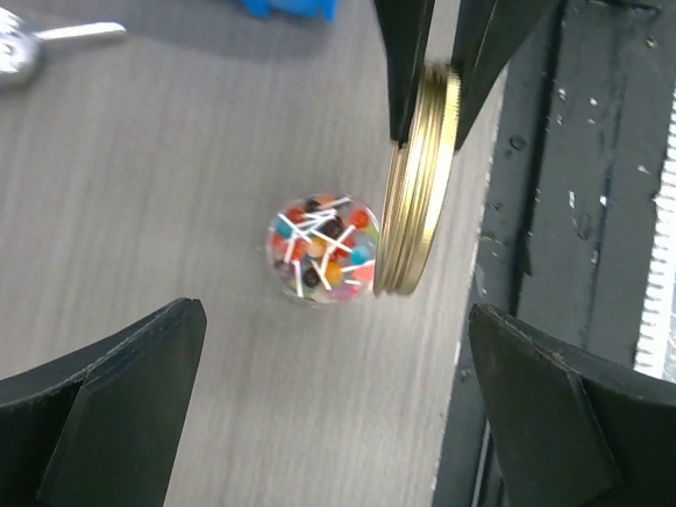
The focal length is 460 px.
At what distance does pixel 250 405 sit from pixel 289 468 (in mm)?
57

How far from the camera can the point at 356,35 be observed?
38.7 centimetres

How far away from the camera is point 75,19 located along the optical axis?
0.381 meters

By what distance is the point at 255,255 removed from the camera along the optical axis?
1.206 ft

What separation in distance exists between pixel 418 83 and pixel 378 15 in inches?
1.01

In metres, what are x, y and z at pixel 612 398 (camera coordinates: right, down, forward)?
(0.043, 0.023, 0.071)

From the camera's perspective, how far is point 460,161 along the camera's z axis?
380mm

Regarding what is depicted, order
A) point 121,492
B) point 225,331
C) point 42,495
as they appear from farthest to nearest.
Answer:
point 225,331
point 121,492
point 42,495

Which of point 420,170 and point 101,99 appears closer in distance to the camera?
point 420,170

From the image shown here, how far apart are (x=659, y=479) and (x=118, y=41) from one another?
17.46 inches

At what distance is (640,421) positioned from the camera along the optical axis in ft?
0.209

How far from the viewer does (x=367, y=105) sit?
1.253ft

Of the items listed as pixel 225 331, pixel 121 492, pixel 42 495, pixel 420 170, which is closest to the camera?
pixel 42 495

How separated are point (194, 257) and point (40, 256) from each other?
122 millimetres

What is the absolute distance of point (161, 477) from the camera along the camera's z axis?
0.115 metres

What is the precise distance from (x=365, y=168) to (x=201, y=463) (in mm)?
267

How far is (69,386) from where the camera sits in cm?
7.8

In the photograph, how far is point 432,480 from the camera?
356 millimetres

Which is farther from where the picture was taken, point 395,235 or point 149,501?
point 395,235

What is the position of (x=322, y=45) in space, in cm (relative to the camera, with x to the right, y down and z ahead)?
(-1.3, -17.6, 38.5)

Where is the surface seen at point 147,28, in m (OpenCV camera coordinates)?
(-0.160, -0.189, 0.382)

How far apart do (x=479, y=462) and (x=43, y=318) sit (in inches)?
14.39

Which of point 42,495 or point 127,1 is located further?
point 127,1
